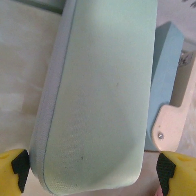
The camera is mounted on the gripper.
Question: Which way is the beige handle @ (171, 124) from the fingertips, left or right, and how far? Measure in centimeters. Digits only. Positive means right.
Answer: +7.2

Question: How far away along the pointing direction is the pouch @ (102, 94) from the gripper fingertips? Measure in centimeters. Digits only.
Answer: 1.3

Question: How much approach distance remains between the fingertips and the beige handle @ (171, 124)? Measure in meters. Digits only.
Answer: 0.054

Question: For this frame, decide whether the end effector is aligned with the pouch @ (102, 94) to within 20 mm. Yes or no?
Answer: No.

